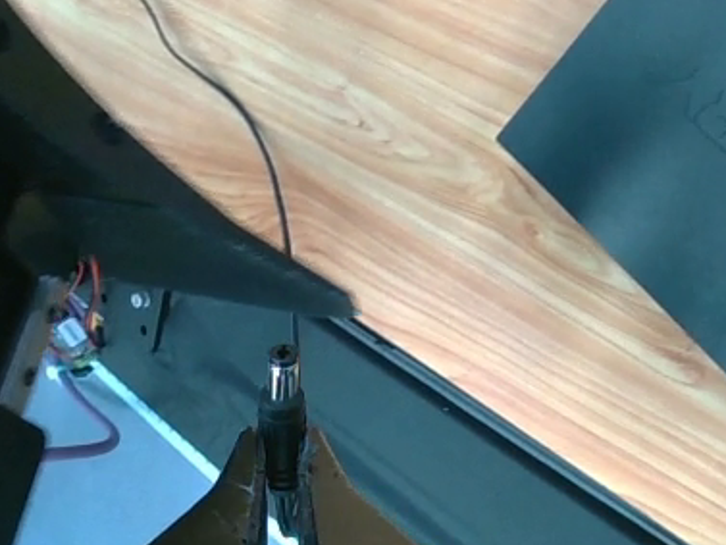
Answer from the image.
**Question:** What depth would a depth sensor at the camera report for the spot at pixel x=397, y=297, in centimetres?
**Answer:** 33 cm

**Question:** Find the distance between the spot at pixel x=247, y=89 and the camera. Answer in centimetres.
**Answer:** 36 cm

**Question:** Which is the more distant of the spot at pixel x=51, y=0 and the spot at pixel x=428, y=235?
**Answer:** the spot at pixel x=51, y=0

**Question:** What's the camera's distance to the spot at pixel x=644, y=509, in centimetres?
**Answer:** 28 cm

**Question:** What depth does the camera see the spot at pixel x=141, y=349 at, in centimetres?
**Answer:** 43 cm

